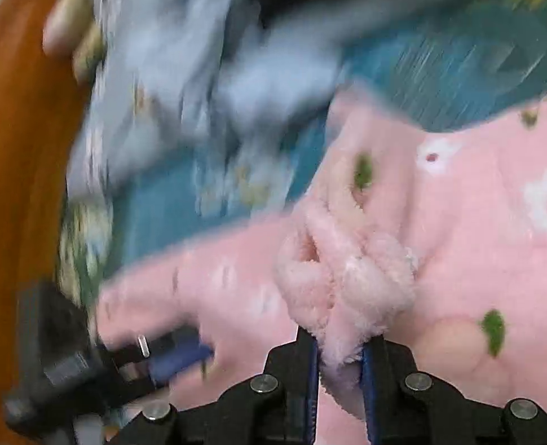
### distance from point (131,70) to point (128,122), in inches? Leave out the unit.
6.7

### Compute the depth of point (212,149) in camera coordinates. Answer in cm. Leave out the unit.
38.3

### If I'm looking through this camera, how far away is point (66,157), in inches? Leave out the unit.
39.2

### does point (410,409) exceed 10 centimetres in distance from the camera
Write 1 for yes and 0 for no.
0

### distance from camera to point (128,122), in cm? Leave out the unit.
56.1

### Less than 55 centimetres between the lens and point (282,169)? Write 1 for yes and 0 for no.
1

